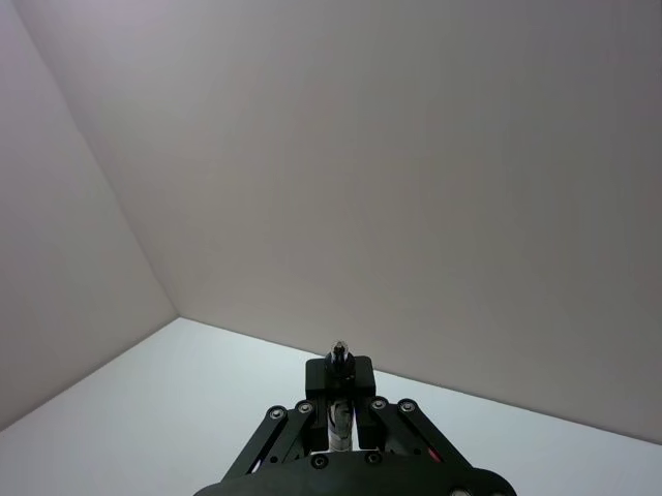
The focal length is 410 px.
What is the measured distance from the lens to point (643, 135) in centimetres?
26.4

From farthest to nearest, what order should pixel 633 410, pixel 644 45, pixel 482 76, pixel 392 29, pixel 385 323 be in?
pixel 385 323 > pixel 633 410 > pixel 392 29 > pixel 482 76 > pixel 644 45

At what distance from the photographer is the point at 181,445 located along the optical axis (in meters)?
0.566

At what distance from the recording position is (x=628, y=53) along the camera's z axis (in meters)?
0.249

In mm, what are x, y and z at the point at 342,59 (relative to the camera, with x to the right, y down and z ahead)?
(14, -178, 381)

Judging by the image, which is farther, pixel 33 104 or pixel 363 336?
pixel 33 104

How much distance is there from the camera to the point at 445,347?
483 mm

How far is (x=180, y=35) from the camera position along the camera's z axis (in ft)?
1.636

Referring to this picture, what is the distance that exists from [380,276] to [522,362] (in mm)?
179

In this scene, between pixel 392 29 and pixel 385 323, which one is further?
pixel 385 323

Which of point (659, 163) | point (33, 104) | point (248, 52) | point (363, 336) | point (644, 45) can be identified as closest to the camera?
point (644, 45)

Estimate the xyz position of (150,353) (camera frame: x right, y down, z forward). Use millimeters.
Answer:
(-367, 217, 835)

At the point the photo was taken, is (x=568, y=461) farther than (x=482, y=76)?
Yes

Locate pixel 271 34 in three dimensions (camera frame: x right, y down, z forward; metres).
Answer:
(-0.059, -0.222, 0.419)

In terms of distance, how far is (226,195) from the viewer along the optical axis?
61.1cm

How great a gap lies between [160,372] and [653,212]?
0.764 meters

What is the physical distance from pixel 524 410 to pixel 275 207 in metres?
0.387

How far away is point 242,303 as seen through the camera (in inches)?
29.72

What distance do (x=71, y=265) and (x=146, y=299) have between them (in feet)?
0.551

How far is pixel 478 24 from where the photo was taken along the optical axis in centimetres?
29.4

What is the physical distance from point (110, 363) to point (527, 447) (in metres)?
0.799

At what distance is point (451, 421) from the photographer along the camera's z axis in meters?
0.464

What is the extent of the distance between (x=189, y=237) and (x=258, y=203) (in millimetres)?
241
